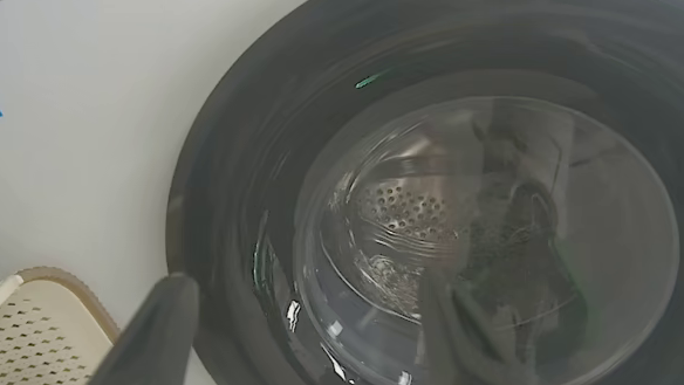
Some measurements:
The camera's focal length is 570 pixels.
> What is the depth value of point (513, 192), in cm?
47.9 cm
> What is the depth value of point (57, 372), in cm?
52.7 cm
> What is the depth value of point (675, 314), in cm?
45.0 cm
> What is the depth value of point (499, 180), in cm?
47.6 cm
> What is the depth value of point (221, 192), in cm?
42.3 cm
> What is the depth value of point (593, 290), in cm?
49.2 cm
